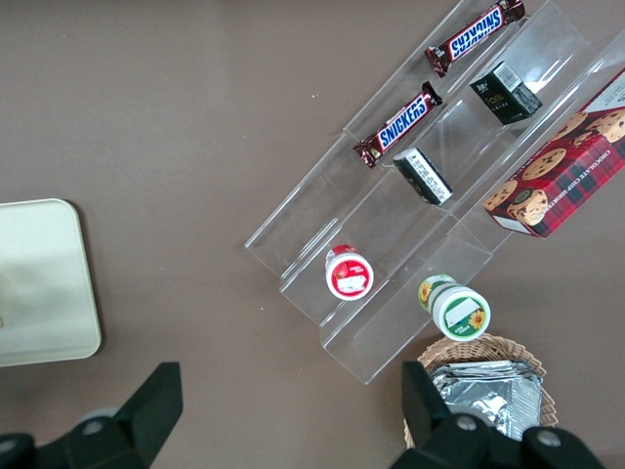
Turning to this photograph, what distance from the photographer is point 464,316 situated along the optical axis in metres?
0.366

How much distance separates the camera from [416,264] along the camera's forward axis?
0.554 metres

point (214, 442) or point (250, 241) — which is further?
point (214, 442)

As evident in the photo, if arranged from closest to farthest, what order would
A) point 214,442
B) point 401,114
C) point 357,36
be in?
point 401,114, point 357,36, point 214,442

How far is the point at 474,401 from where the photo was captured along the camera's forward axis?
1.955 ft

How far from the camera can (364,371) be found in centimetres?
51.4

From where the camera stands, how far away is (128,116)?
0.572 metres

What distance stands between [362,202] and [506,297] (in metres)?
0.282

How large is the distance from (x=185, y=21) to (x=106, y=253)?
0.365 meters

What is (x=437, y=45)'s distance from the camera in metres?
0.534

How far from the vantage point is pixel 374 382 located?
648 mm

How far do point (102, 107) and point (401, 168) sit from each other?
44.4 cm

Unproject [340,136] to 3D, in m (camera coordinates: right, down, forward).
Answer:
(0.033, -0.144, 0.586)

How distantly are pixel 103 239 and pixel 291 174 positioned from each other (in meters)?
0.308

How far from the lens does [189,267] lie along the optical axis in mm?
611

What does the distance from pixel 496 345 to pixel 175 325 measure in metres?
0.513

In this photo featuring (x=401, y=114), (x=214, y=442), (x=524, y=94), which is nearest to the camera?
(x=524, y=94)

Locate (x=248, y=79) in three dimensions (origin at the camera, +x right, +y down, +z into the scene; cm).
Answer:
(-10.3, -22.3, 57.0)

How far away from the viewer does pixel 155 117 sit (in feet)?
1.882

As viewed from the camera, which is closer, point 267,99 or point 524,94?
point 524,94

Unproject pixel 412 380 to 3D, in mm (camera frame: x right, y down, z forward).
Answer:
(30, 48, 126)

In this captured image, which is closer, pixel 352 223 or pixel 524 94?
pixel 524 94

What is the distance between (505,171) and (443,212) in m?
0.087
